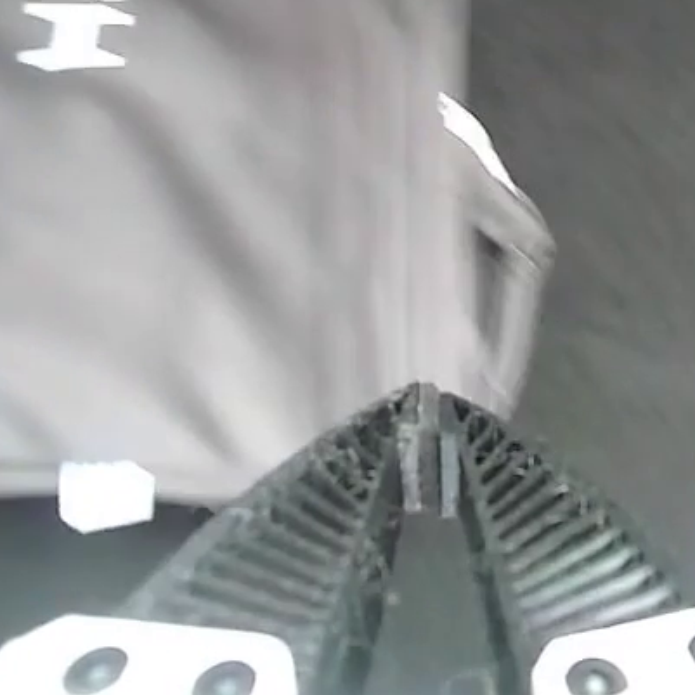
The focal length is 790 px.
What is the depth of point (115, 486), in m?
0.21
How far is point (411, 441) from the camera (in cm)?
12.0
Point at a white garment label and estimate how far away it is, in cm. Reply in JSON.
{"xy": [103, 494], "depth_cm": 21.5}
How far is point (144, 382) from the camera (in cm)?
21.2
